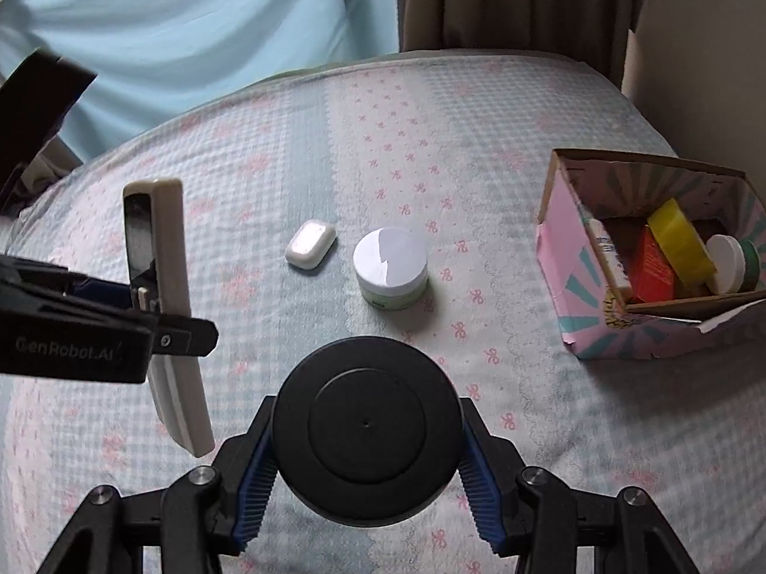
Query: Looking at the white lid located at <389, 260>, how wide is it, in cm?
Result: 6.8 cm.
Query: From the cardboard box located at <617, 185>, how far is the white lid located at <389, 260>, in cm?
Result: 26.1 cm.
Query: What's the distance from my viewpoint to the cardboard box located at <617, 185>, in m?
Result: 0.294 m.
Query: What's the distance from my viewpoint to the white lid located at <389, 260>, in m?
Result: 0.325 m.
